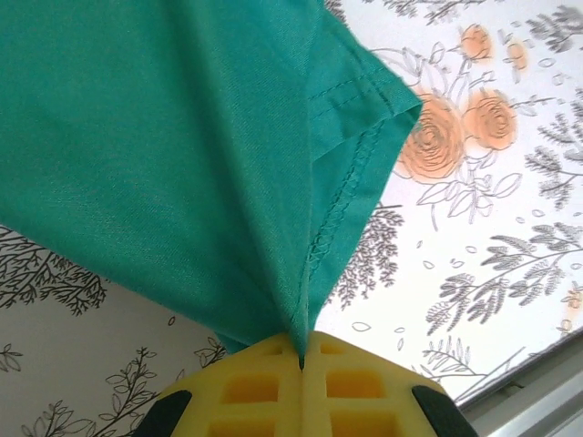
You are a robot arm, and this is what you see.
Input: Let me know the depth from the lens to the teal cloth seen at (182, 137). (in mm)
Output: 103 millimetres.
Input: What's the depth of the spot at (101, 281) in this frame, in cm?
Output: 10.8 centimetres.
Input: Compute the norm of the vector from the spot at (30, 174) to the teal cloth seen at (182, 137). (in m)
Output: 0.040 metres.
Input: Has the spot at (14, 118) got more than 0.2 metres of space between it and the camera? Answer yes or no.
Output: No.
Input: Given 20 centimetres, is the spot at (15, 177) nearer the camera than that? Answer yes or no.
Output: Yes.
